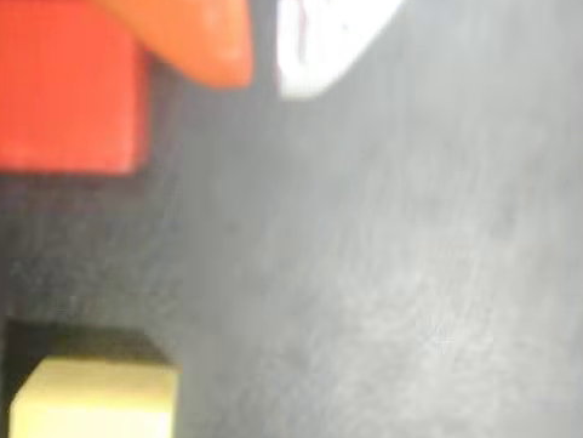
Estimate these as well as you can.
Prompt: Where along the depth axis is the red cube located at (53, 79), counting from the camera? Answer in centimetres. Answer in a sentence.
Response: The camera is 13.6 cm from the red cube located at (53, 79).

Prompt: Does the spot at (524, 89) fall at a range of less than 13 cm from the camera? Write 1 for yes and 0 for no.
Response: 0

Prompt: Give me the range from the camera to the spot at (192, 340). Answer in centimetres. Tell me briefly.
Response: Depth: 17.2 cm.

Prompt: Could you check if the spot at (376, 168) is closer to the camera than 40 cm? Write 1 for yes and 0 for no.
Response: 1

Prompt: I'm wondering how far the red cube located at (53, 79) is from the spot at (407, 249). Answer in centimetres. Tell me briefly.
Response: About 8.2 cm.

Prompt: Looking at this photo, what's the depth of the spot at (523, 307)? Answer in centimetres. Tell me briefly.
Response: 17.8 cm.

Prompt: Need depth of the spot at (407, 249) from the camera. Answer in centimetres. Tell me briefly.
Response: Somewhere near 17.3 cm.

